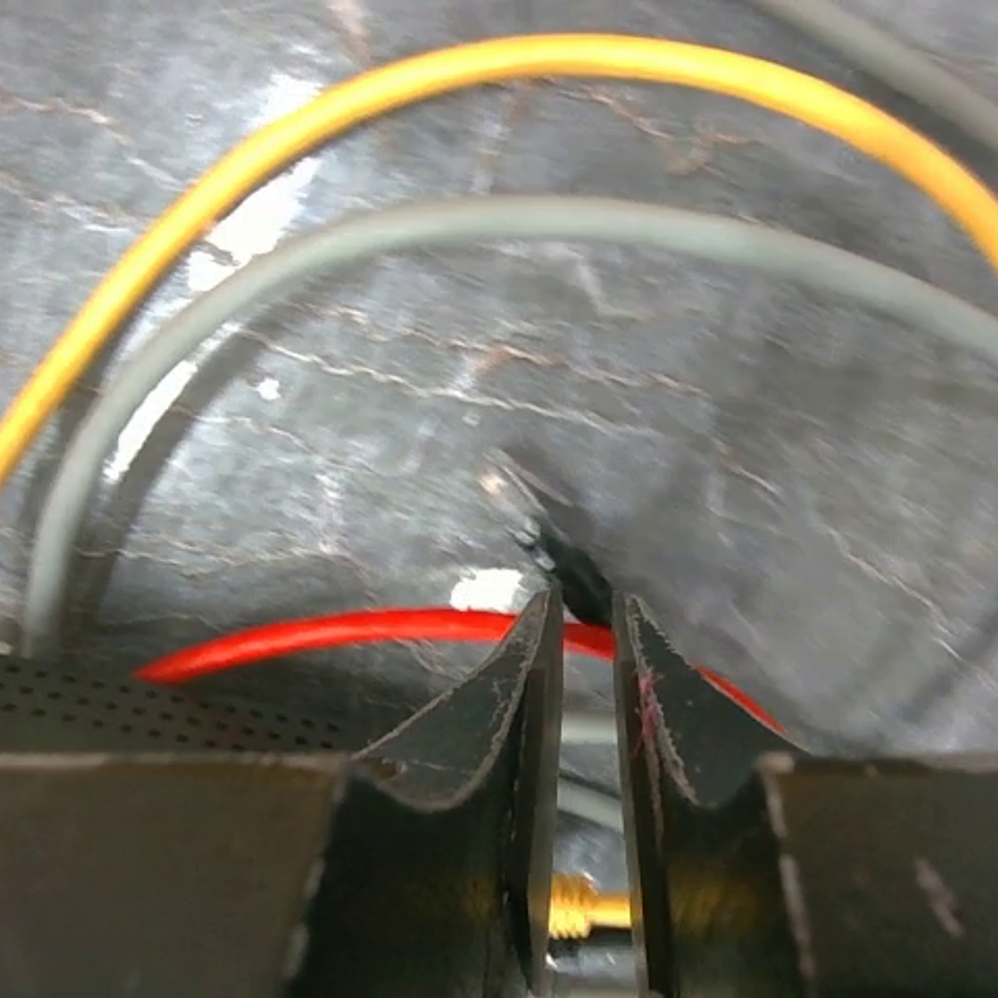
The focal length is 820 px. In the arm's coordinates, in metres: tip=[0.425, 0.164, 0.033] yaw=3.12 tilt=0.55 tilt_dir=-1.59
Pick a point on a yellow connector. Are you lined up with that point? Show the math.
Yellow connector: pixel (581, 909)
Spot straight below the gripper: (587, 574)
Gap right in the image: about -0.002 m
Gap up in the image: about -0.067 m
Image right, in the arm's axes = (cos(yaw), sin(yaw)) = (cos(3.12), sin(3.12)) = (-1.000, 0.022)
Image up, in the arm's axes = (-sin(yaw), cos(yaw)) = (-0.022, -1.000)
Move = gap right * image right + gap up * image up = -0.002 * (-1.000, 0.022) + (-0.067) * (-0.022, -1.000) = (0.003, 0.067) m
Goal = tip + move = (0.425, 0.164) + (0.003, 0.067) = (0.428, 0.231) m
Distance to move = sqrt(0.003^2 + 0.067^2) = 0.067 m
Lined up (within 0.02 m)? 0.067 >= 0.02, so no
